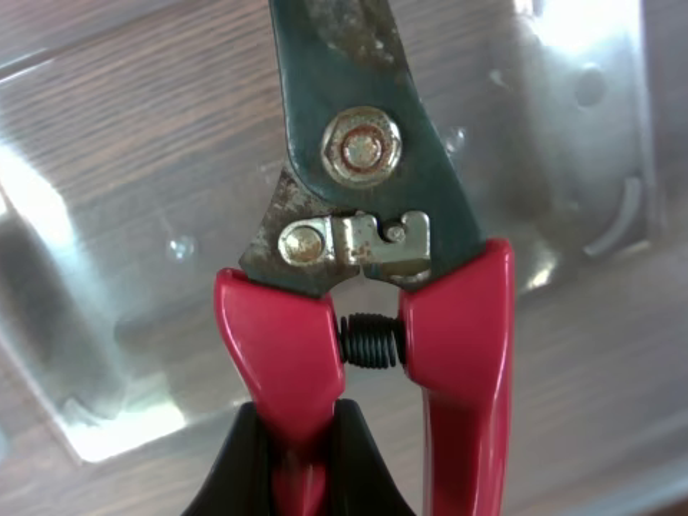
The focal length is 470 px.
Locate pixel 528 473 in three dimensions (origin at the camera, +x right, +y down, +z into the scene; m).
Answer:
(0.098, 0.116, 0.257)

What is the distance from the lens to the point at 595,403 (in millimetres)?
251

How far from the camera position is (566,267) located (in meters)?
0.223

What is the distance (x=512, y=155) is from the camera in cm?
20.1

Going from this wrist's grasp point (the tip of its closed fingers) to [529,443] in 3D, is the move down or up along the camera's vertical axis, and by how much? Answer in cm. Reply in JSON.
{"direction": "down", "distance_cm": 6.3}

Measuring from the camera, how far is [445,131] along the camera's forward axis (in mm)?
192

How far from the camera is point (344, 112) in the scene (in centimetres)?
7.5

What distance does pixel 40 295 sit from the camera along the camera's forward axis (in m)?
0.179

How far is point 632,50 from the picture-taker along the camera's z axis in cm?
19.8

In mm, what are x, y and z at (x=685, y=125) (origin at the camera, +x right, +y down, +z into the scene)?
(147, -57, 214)

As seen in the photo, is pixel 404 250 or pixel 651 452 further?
pixel 651 452

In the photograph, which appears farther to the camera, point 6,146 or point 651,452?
point 651,452

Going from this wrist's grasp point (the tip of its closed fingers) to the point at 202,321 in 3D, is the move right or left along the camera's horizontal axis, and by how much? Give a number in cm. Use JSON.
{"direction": "left", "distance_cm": 5.1}

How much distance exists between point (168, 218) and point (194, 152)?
28mm

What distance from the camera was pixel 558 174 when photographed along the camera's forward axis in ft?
0.683

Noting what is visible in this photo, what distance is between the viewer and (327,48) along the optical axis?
7.4cm

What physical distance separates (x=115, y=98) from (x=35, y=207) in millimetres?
53

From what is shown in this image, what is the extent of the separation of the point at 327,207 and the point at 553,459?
24.2 cm

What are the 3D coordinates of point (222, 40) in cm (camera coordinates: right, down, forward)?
(-4.4, -7.9, 16.6)

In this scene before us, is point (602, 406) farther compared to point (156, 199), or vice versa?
point (602, 406)

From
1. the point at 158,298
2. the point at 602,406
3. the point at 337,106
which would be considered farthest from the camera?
the point at 602,406

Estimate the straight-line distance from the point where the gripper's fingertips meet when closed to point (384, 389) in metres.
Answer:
0.134

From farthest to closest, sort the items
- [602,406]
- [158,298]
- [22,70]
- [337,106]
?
[602,406] > [158,298] > [22,70] > [337,106]

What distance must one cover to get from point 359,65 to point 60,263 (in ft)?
0.516

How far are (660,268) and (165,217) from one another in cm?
22.8

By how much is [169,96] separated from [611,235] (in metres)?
0.200

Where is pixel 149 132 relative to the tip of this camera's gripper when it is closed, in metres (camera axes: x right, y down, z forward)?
(-0.064, -0.081, 0.075)
